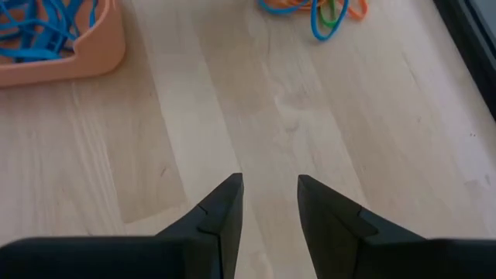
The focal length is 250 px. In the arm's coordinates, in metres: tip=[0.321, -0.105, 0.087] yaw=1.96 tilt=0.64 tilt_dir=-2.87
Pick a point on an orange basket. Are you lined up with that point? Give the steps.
Orange basket: at (98, 46)
Going straight down, the gripper lands at: (251, 196)
Offset right in the picture: about -0.109 m
Offset up in the picture: about 0.093 m
Picture right, in the arm's axes = (cos(yaw), sin(yaw)) = (cos(1.96), sin(1.96)) = (-0.379, 0.925)
Picture up, in the arm's axes = (-sin(yaw), cos(yaw)) = (-0.925, -0.379)
Move = offset right * picture right + offset up * picture up = -0.109 * (-0.379, 0.925) + 0.093 * (-0.925, -0.379) = (-0.045, -0.136) m
Goal = tip + move = (0.321, -0.105) + (-0.045, -0.136) = (0.276, -0.241) m
Length of the move = sqrt((-0.045)^2 + (-0.136)^2) = 0.143 m
Lined up (within 0.02 m)? 0.143 >= 0.02, so no
